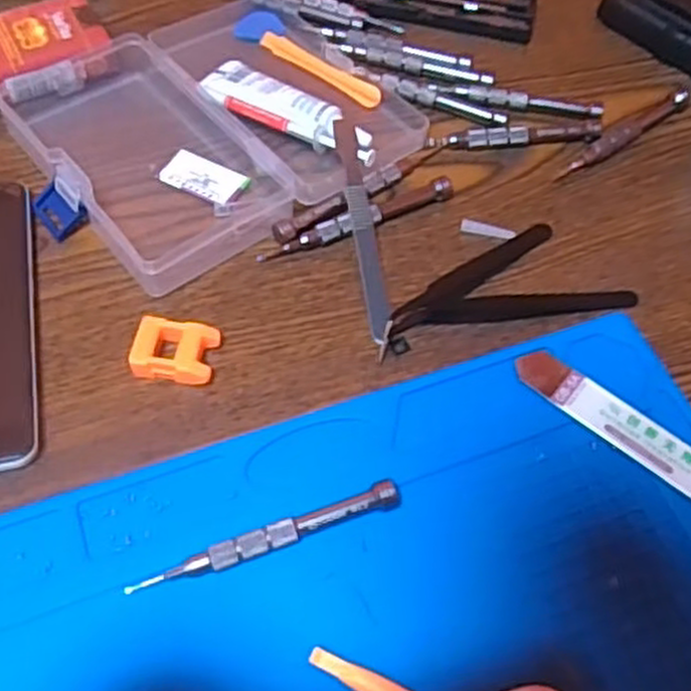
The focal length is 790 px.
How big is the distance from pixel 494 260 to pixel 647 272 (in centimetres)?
7.6

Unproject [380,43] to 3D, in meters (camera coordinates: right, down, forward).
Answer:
(0.021, -0.177, 0.458)

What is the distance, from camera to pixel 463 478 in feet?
1.055

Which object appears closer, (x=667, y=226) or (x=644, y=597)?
(x=644, y=597)

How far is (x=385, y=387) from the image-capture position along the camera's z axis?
13.52 inches

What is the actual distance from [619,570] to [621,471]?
4.1 cm

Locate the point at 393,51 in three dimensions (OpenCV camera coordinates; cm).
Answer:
(2.8, -17.1, 45.6)

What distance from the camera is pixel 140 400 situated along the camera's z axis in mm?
333

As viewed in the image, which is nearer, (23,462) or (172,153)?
(23,462)

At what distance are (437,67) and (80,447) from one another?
0.941 ft

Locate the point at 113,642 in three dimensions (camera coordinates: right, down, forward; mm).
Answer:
(-81, 103, 277)

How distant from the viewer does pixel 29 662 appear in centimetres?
27.2

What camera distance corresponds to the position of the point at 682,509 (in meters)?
0.317

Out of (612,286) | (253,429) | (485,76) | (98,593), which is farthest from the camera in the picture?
(485,76)

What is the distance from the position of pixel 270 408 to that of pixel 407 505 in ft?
0.233

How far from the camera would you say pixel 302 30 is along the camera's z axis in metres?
0.462

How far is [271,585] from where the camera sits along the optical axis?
289mm

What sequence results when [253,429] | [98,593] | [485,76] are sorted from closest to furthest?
[98,593], [253,429], [485,76]

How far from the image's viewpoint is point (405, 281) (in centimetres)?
37.6

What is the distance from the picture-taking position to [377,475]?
319 mm

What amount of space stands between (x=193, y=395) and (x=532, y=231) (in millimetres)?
186

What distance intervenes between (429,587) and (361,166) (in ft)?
0.673

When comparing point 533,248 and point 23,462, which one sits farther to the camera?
point 533,248
